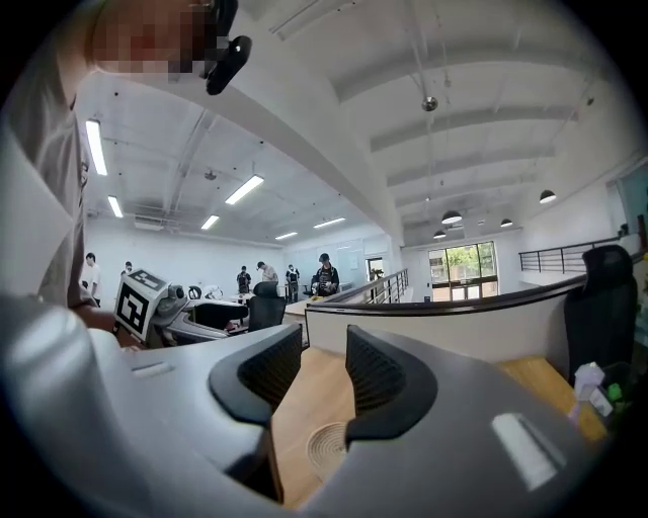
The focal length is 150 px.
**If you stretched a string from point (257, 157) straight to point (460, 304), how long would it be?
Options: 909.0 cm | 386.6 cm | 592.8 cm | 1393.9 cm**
386.6 cm

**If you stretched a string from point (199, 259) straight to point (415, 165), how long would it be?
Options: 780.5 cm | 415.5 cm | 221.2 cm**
780.5 cm

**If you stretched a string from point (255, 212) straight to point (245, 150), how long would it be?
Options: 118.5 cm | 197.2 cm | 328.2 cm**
328.2 cm

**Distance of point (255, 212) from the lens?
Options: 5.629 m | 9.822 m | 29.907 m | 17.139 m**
5.629 m

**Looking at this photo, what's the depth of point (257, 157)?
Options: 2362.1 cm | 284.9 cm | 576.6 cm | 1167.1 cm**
284.9 cm

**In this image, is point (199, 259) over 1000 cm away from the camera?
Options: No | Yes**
No

